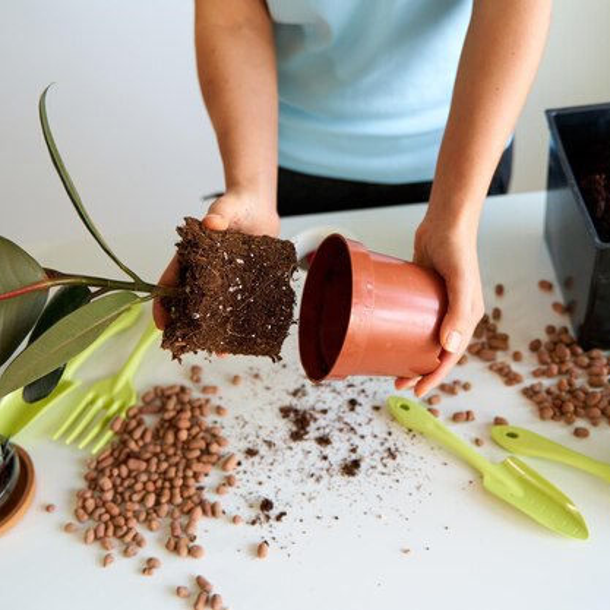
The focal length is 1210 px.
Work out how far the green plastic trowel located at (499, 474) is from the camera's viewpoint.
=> 43 inches
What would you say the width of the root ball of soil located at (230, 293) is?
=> 4 inches
